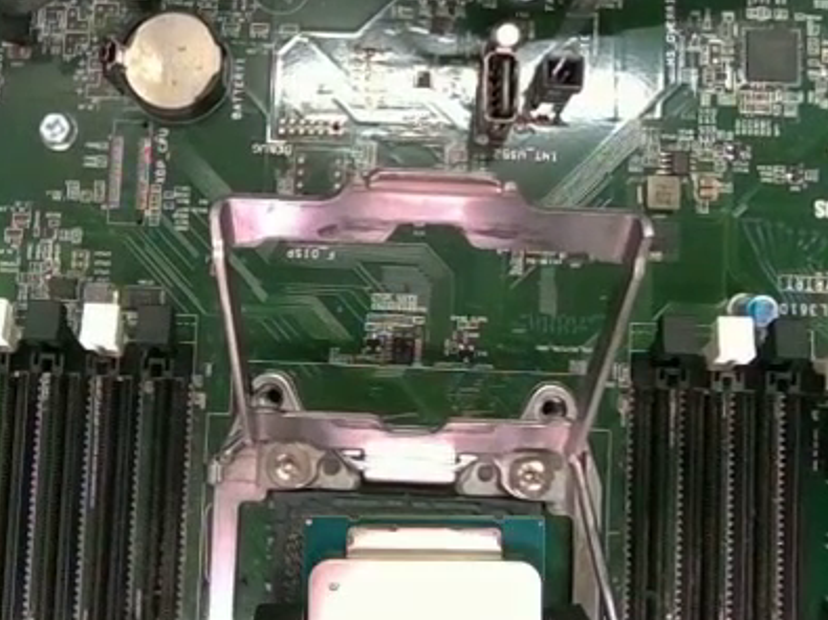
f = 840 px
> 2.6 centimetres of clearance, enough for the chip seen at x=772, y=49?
Yes.
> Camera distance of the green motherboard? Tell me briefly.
Close to 17.0 centimetres.
